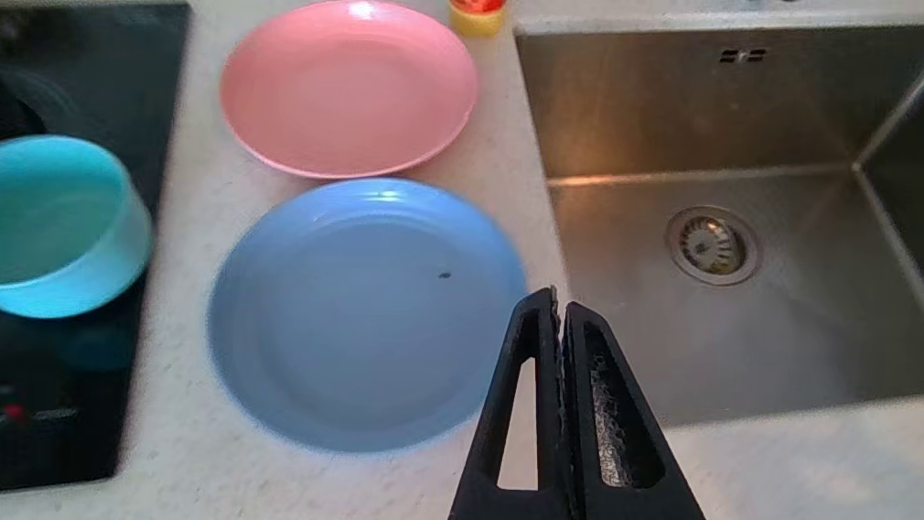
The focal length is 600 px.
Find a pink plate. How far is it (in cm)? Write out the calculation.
Pixel: (348, 86)
Edge pixels: (220, 89), (478, 89)
Span in pixels = 478 - 220 = 258 px
Real span ≈ 19.6 cm
Distance = focal length * real span / span in pixels = 600 * 19.6 / 258 = 45.6 cm
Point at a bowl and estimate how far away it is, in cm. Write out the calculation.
Pixel: (29, 224)
Edge pixels: (31, 136), (31, 318)
Span in pixels = 318 - 136 = 182 px
Real span ≈ 11.5 cm
Distance = focal length * real span / span in pixels = 600 * 11.5 / 182 = 37.9 cm
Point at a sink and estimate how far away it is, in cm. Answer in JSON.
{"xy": [778, 302], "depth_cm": 69.1}
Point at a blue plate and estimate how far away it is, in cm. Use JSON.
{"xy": [348, 319], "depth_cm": 39.8}
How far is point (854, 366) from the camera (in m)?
0.659
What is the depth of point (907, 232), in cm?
73.9
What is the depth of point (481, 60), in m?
0.532
